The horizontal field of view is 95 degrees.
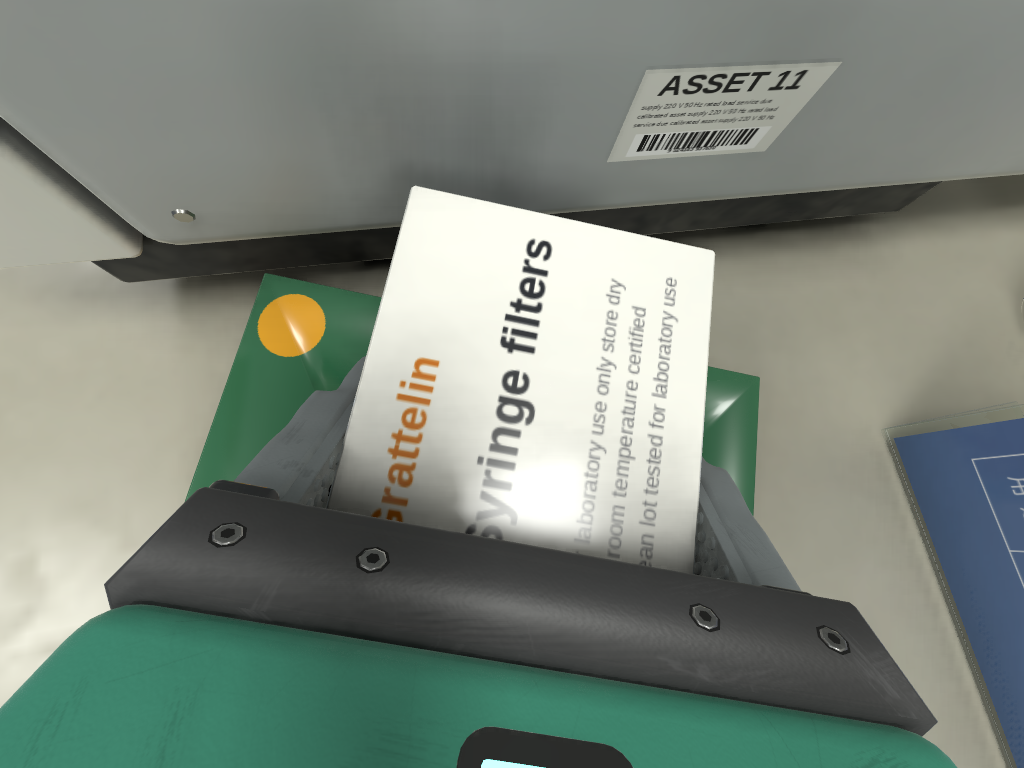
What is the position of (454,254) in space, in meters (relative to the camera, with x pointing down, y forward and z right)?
(-0.035, 0.128, -0.016)

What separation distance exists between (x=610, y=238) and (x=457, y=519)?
3.45 inches

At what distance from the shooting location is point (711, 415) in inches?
8.53

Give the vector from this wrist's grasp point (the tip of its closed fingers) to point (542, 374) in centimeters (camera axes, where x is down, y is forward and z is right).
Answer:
(-1.1, -4.2, 0.5)

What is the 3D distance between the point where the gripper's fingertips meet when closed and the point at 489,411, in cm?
4.7

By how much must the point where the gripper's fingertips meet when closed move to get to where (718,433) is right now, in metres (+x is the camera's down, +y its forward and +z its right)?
(0.014, 0.050, 0.091)

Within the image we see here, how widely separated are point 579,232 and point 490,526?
84mm

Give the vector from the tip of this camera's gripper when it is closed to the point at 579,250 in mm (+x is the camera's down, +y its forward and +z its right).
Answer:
(-47, -32, 16)

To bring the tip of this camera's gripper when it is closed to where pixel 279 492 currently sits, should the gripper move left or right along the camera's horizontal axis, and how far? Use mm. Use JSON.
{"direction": "left", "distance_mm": 49}

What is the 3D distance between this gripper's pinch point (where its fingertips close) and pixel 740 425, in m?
0.116

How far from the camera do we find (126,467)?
0.243m

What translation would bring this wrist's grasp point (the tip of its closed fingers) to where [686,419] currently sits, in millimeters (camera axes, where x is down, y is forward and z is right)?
(0, -41, 43)

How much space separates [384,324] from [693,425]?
85 millimetres

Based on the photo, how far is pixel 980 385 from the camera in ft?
1.012

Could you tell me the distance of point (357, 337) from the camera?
208 mm

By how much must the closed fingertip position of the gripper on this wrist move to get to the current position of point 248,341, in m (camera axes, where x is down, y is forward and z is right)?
(-0.027, 0.038, -0.117)

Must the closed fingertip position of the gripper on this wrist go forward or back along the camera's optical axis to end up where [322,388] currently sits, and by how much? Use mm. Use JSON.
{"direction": "forward", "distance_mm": 37}

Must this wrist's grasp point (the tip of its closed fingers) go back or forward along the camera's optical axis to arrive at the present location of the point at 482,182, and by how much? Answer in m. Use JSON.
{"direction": "forward", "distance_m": 0.025}

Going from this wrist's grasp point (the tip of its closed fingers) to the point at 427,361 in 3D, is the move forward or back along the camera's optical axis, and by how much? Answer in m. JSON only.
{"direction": "back", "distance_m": 0.045}

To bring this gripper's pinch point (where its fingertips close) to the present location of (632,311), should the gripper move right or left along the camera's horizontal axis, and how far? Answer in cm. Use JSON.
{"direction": "right", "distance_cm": 3.0}
